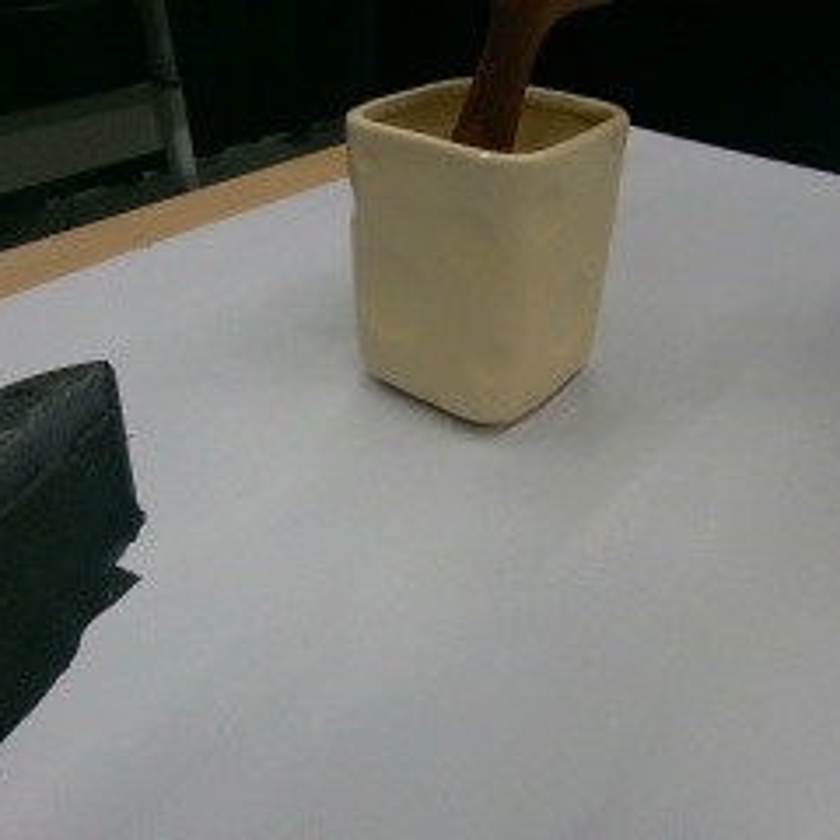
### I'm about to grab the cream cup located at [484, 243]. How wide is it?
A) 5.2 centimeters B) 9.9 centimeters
B)

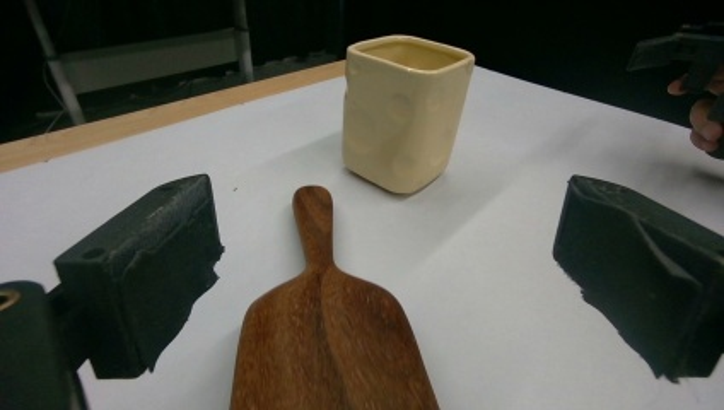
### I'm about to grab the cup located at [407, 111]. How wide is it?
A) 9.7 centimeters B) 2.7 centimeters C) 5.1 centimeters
A)

